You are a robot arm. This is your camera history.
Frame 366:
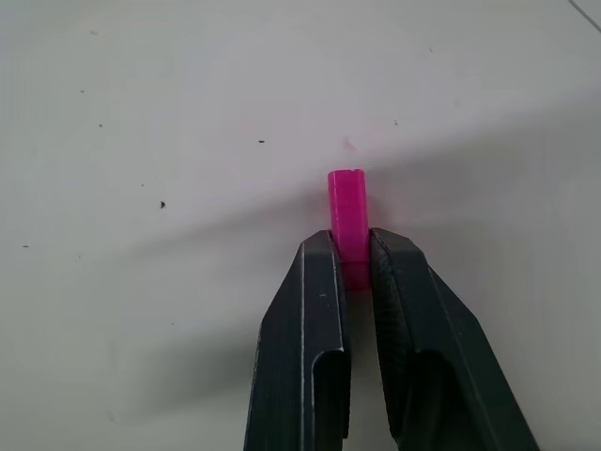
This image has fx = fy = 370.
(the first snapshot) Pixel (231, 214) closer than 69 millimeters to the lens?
No
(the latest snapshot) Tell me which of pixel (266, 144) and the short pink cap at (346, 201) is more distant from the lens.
Pixel (266, 144)
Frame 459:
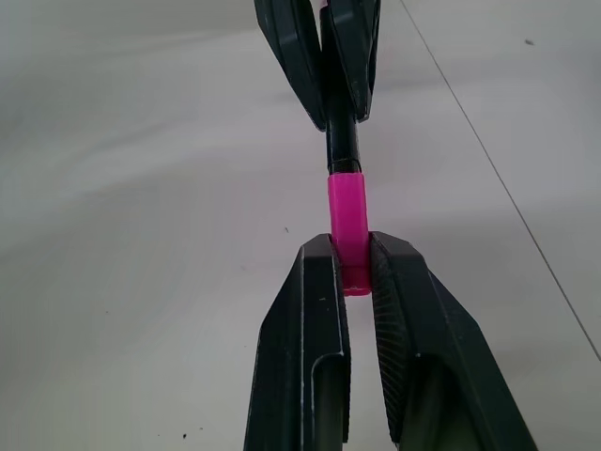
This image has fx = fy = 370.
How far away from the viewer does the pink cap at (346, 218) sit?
96 millimeters
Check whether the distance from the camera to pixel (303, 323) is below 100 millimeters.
Yes
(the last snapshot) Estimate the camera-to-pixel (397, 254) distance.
77 millimeters
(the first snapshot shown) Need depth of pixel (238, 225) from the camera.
113 millimeters
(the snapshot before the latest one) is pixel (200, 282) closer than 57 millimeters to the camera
No
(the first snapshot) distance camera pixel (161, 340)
100 millimeters
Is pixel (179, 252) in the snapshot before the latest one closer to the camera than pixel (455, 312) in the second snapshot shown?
No
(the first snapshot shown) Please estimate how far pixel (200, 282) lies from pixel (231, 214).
22 millimeters
